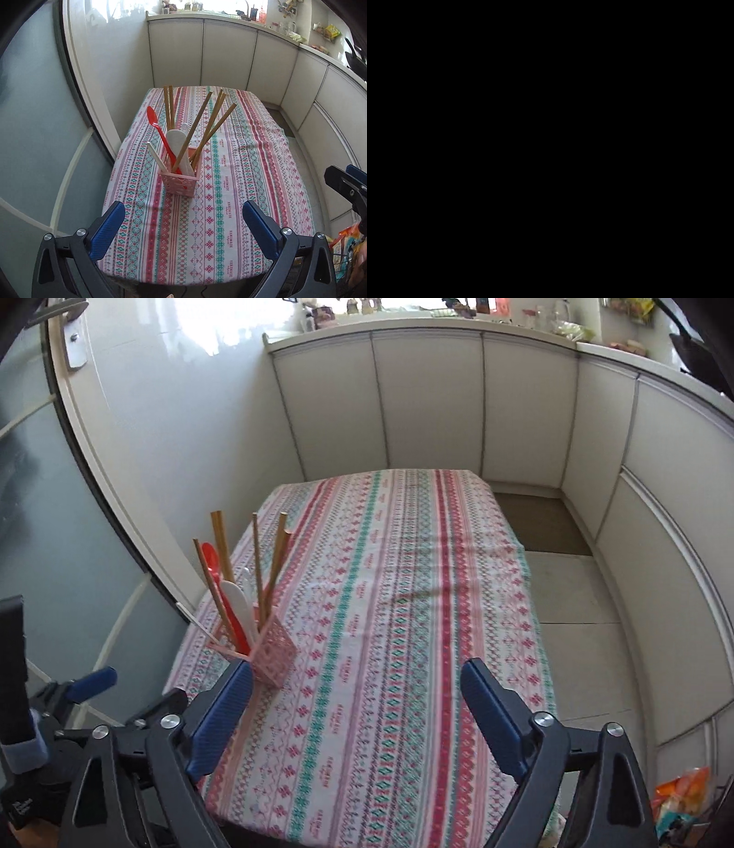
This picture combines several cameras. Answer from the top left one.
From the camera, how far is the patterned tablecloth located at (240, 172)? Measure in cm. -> 37.2 centimeters or so.
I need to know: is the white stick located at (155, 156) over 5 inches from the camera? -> Yes
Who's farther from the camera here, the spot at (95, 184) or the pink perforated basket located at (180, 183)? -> Farther: the spot at (95, 184)
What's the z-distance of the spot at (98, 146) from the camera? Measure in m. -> Close to 0.341 meters.
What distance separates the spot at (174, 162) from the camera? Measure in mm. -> That's 287 millimeters.
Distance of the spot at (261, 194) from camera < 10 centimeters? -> No
